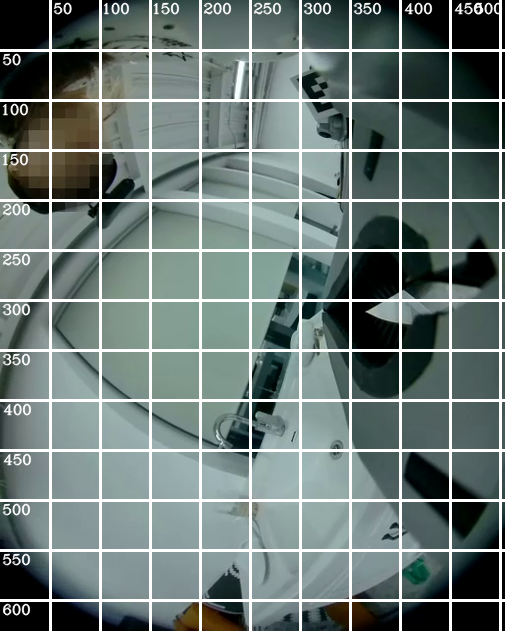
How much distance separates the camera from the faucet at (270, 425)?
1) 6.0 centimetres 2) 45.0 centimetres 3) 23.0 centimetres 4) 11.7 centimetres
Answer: 2)
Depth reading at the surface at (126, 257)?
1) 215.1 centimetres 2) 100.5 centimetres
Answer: 2)
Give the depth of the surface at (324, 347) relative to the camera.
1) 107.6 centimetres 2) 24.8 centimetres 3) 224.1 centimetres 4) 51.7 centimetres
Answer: 4)
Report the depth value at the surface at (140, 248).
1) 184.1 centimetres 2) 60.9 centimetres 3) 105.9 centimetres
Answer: 3)
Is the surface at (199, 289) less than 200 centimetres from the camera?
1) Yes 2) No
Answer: 1)
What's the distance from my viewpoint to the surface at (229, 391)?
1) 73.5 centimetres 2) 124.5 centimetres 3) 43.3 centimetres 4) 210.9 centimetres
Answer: 1)
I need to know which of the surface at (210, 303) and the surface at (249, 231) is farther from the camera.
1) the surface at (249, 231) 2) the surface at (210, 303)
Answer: 1)
